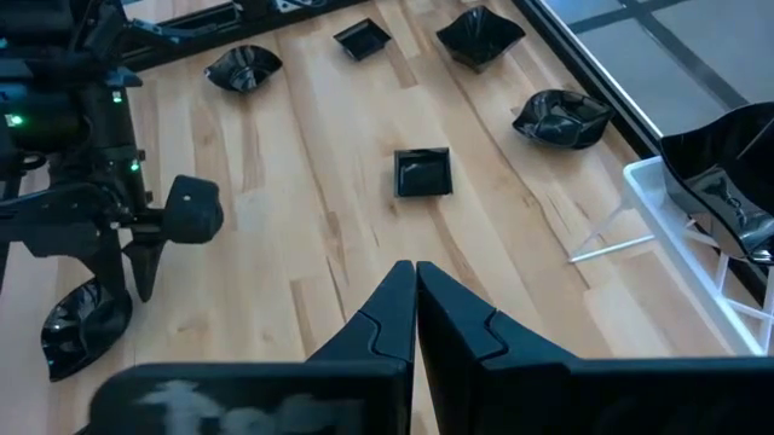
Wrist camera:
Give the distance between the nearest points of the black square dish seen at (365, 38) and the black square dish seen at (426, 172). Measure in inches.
7

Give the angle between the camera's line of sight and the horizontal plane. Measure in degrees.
62

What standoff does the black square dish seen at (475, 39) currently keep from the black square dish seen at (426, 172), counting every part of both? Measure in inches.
5

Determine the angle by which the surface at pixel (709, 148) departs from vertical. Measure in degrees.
43

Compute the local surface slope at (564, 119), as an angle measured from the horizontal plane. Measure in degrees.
9

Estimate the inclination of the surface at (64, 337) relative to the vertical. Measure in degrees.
76

